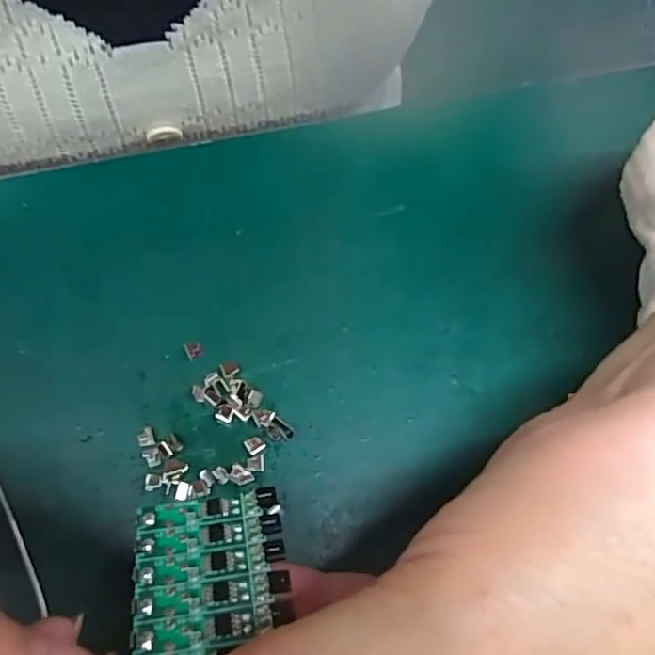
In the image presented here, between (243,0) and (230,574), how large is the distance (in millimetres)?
196

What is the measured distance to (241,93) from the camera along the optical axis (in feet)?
0.827

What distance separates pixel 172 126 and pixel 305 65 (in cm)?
6.0

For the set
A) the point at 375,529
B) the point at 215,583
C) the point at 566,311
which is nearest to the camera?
the point at 215,583

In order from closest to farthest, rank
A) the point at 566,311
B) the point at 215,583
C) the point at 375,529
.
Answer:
the point at 215,583 < the point at 375,529 < the point at 566,311

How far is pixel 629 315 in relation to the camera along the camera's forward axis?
198mm

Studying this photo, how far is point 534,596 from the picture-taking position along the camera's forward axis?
0.081m

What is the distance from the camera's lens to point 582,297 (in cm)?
20.7

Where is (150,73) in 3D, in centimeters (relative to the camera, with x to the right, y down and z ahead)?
(-6.9, -9.3, 23.6)

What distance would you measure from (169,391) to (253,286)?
4.7 cm

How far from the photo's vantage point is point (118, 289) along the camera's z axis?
0.657ft

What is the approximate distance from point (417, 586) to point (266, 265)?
0.461 ft

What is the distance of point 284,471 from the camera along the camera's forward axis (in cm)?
17.8

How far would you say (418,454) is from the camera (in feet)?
0.590

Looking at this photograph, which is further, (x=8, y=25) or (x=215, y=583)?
(x=8, y=25)

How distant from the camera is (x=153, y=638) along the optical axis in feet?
0.376

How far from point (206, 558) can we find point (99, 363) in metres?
0.087

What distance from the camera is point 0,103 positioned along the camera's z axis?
23.1 cm

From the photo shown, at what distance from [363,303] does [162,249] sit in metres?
0.074

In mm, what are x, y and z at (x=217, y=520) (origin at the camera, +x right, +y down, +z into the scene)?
(-28, 50, 139)

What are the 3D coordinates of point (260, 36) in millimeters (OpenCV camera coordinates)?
(-26, -105, 236)

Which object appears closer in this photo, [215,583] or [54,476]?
[215,583]

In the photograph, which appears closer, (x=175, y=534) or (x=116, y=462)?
(x=175, y=534)
